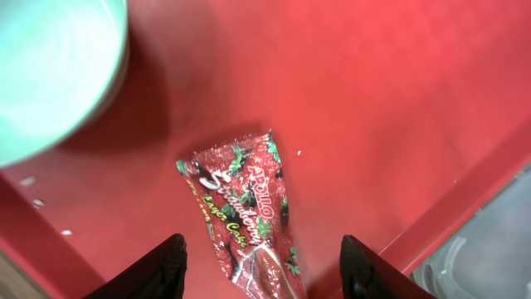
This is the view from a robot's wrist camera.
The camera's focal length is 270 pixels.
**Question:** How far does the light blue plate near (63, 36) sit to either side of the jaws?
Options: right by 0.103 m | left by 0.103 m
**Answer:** left by 0.103 m

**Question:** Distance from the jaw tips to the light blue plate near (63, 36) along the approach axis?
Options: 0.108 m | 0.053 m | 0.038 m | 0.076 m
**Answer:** 0.076 m

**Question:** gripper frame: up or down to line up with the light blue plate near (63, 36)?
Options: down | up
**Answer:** up

